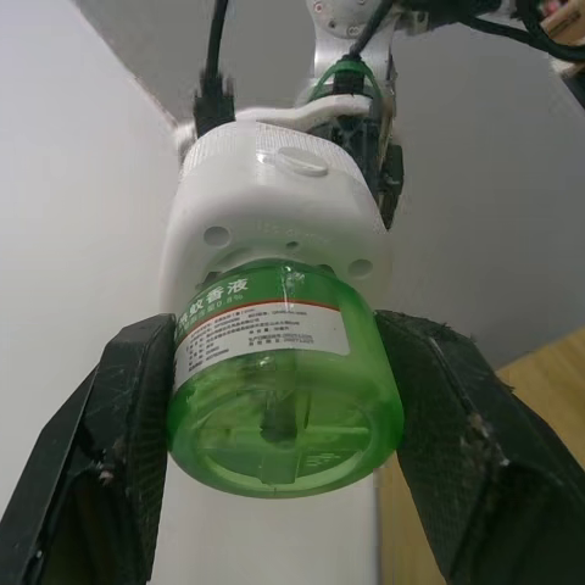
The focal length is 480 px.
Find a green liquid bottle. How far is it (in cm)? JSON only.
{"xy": [287, 407], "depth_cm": 7.5}
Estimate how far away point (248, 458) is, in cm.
8.4
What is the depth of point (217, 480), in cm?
8.7
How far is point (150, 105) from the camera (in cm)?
61.5
